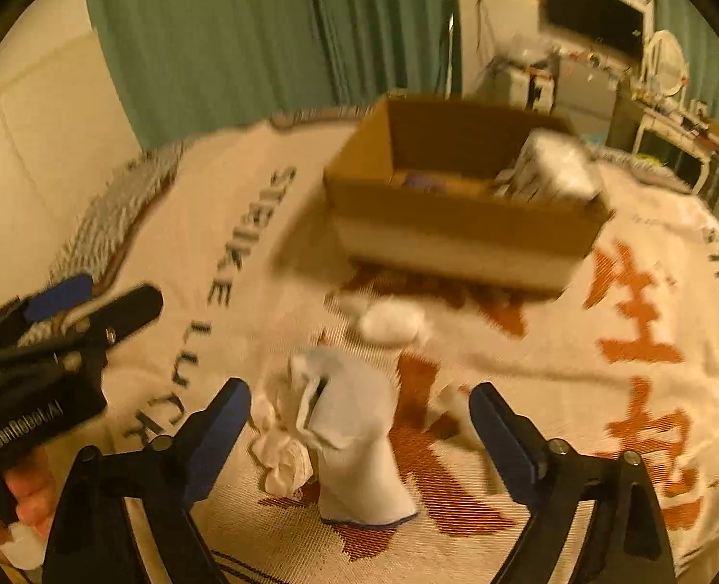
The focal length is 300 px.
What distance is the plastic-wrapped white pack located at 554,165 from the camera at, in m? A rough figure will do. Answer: 0.16 m
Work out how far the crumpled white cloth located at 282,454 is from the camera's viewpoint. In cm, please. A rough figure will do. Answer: 16 cm
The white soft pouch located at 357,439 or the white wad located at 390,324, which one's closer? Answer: The white soft pouch
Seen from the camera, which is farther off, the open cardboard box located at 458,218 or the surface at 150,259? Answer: The surface at 150,259
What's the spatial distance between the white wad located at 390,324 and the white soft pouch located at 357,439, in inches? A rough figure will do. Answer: 4 in
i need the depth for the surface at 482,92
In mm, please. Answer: 1516 mm
